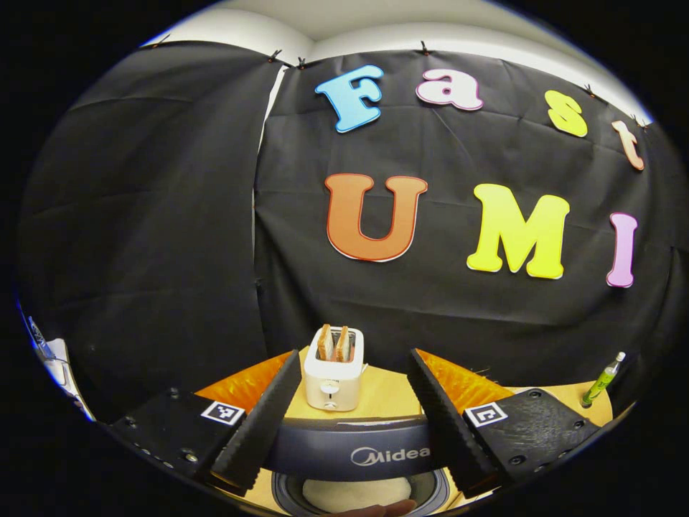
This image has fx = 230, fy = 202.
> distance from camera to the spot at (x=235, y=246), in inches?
Approx. 29.1 in
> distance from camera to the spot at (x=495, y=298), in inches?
Approx. 23.6 in
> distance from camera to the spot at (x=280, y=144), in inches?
Approx. 29.0 in
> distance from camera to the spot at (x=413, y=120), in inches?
Approx. 23.9 in
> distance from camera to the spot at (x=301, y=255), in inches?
Approx. 30.2 in
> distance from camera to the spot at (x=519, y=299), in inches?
Approx. 22.1 in
